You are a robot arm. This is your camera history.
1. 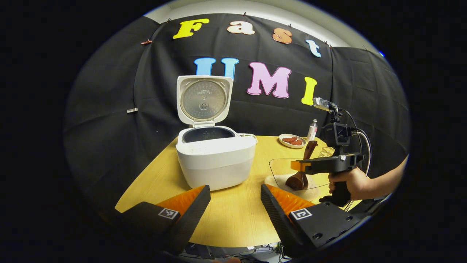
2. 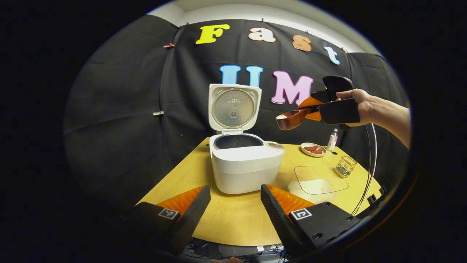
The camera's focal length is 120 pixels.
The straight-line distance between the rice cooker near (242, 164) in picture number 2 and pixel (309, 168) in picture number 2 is 0.360 metres.
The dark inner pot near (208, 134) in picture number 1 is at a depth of 0.541 metres.
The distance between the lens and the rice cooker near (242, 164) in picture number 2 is 0.306 metres.
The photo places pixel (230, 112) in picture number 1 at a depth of 0.863 metres.
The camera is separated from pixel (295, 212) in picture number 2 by 0.065 metres.
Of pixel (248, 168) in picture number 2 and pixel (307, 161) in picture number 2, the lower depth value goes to pixel (248, 168) in picture number 2.
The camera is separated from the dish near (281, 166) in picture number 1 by 0.496 metres.
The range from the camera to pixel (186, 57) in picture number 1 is 0.658 metres.
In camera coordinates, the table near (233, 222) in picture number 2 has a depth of 0.234 metres.
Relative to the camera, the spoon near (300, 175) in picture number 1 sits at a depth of 0.305 metres.
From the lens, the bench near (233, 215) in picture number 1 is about 0.249 metres away.
